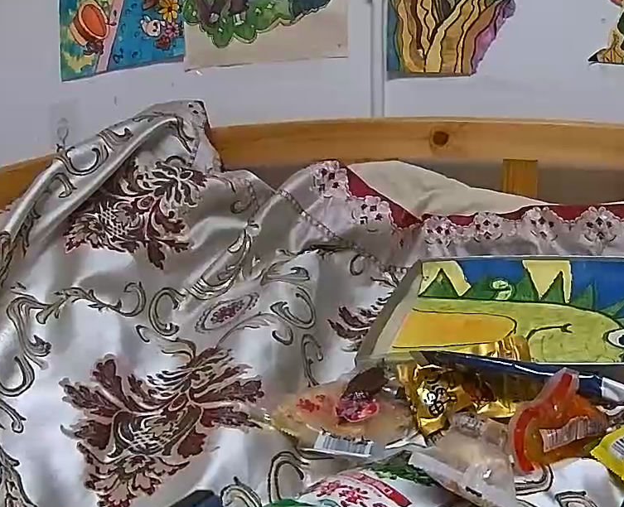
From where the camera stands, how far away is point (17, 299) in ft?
1.570

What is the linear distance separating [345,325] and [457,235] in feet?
0.658

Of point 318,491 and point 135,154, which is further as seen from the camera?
point 135,154

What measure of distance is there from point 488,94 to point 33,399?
70.3 cm

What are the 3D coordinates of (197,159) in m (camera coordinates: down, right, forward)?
(-0.121, -0.147, 0.770)

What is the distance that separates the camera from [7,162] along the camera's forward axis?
106.9cm

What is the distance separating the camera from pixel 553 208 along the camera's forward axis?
0.692 metres

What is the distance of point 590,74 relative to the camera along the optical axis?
783mm

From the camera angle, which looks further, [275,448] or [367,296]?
[367,296]

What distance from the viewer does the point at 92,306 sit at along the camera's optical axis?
0.523m

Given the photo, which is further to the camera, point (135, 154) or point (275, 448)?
point (135, 154)

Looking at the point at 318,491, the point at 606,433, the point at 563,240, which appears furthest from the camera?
the point at 563,240

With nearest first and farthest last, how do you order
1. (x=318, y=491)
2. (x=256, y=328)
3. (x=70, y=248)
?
(x=318, y=491) < (x=256, y=328) < (x=70, y=248)

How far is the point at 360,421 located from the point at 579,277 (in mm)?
371

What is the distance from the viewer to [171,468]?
0.367 meters

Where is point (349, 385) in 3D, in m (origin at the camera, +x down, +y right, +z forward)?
(0.095, 0.026, 0.438)

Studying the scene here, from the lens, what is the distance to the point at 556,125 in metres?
0.756

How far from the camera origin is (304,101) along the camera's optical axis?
901mm

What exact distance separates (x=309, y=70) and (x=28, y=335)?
0.586 meters

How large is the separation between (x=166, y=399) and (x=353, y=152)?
47.8 cm

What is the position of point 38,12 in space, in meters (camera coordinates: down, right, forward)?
(-0.448, -0.509, 0.983)

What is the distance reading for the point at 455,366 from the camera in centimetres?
44.4

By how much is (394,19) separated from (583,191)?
0.363 m
